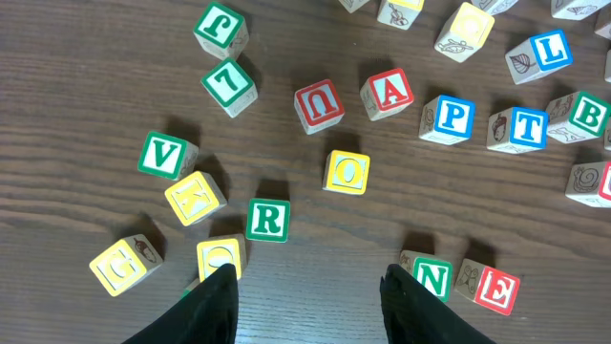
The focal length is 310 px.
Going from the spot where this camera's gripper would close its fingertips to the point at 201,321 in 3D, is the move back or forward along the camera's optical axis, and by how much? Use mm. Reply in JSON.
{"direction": "back", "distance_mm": 25}

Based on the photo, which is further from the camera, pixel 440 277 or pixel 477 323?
pixel 477 323

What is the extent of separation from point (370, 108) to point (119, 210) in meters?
0.22

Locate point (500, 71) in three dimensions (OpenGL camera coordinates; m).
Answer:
(0.175, 0.092, -0.279)

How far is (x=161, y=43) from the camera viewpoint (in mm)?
263

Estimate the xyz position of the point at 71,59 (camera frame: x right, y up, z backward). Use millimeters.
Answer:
(-199, 94, -257)

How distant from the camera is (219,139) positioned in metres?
0.26

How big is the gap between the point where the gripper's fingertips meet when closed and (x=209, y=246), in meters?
0.15

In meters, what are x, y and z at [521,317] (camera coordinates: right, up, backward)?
(0.183, -0.124, -0.262)

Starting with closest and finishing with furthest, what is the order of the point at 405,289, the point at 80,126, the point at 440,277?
the point at 405,289, the point at 440,277, the point at 80,126

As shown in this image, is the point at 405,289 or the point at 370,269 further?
the point at 370,269

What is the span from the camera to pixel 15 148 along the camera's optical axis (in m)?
0.25

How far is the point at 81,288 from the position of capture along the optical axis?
0.800 feet

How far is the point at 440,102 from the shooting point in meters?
0.24

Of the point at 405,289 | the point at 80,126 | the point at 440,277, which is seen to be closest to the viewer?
the point at 405,289

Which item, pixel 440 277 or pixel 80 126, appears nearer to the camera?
pixel 440 277

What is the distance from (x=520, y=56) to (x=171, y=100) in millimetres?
300

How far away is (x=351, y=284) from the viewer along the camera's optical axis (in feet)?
0.84

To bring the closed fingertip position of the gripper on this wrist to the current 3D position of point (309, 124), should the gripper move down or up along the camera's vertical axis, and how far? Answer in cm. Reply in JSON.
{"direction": "up", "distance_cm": 7.0}

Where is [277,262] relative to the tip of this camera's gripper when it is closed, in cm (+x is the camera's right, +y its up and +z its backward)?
(-2.4, -4.0, -15.9)

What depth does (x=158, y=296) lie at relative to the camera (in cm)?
24.7

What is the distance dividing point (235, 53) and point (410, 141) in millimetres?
166

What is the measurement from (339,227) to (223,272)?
181 mm

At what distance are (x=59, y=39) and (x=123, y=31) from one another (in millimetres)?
53

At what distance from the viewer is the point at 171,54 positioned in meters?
0.26

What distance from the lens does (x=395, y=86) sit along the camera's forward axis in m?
0.24
